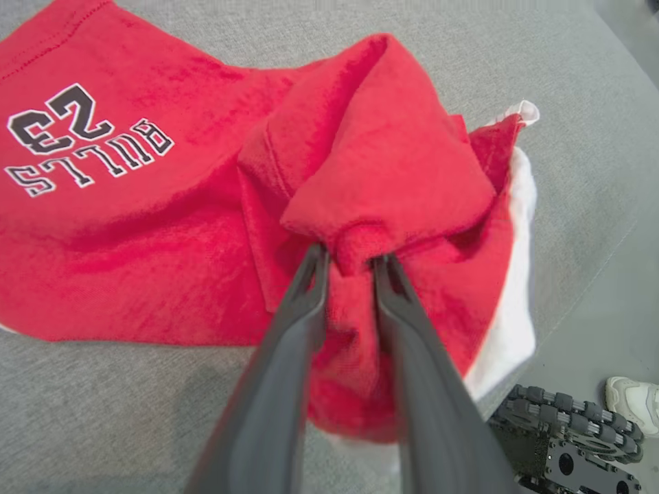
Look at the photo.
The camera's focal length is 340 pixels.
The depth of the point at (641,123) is 33.4 centimetres.
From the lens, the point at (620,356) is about 66.3 centimetres away.
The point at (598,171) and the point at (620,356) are 60.6 centimetres apart.
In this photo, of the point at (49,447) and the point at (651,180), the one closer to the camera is the point at (49,447).
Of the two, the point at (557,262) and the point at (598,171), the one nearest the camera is the point at (557,262).
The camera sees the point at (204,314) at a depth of 13.7 centimetres.
